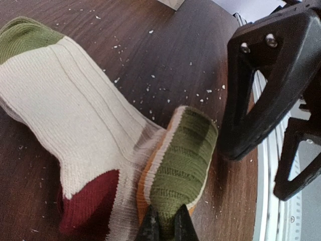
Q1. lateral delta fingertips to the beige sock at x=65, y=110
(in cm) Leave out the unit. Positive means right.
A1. -6.6

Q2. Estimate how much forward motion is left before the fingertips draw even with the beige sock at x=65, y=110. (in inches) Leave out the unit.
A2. 1.1

